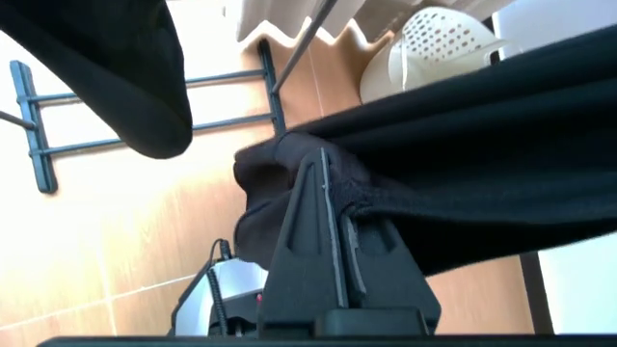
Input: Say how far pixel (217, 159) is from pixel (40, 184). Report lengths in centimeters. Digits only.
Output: 50.5
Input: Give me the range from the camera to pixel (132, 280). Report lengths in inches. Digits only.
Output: 38.3
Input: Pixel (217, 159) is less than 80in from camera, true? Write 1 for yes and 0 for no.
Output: 1
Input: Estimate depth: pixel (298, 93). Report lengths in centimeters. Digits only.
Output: 117.0
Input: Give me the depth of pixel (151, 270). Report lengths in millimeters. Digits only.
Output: 988
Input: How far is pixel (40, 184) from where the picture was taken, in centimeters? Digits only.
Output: 90.9
